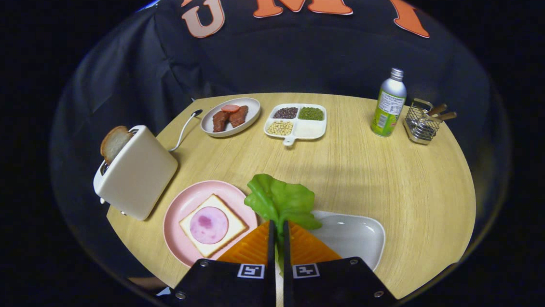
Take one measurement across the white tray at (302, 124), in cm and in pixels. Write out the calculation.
Actual span ≈ 16.4 cm
Edge pixels: (264, 124), (326, 124)
Span in the image = 326 − 264 = 62 px
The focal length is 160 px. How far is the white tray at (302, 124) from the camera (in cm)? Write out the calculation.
Distance = focal length × actual span / span in the image = 160 × 16.4 / 62 = 42.3 cm
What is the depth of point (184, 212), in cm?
26.4
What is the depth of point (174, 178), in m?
0.356
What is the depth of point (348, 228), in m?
0.209
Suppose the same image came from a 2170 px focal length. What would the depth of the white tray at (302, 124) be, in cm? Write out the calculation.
Distance = focal length × actual span / span in the image = 2170 × 16.4 / 62 = 574.0 cm
